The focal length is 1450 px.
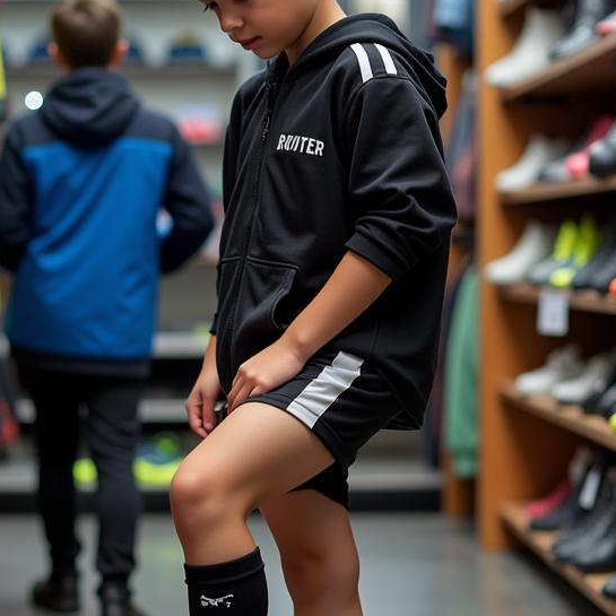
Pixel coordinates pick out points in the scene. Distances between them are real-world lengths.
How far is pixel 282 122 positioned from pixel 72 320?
1.66 meters

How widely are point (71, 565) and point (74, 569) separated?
19 millimetres

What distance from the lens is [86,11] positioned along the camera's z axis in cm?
379

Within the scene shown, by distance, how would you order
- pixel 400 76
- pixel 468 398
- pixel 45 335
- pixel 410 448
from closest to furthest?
1. pixel 400 76
2. pixel 45 335
3. pixel 468 398
4. pixel 410 448

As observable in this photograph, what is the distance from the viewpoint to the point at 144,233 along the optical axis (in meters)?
3.81

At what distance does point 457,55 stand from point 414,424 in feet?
12.3

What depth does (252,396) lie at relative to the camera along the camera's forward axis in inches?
79.1

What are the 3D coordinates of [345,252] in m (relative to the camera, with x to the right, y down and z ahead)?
(0.05, -0.08, 2.03)

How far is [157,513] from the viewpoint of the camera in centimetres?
559

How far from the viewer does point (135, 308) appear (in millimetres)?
3737

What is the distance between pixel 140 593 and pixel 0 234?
3.74 feet

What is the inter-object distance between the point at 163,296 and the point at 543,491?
276 cm

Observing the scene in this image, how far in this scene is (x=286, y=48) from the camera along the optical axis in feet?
7.18

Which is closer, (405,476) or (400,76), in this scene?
(400,76)

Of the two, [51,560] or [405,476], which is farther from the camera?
[405,476]

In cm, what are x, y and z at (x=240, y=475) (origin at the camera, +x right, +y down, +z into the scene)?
(-9, 23, 195)

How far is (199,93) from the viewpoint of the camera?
741 centimetres

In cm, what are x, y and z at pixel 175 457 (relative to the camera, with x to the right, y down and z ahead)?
(-54, 61, 589)

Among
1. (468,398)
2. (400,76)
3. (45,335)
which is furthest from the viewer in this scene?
(468,398)

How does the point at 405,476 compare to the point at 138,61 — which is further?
the point at 138,61

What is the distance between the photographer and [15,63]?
6908 millimetres

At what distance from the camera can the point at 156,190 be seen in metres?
3.82

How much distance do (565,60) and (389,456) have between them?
2979 mm
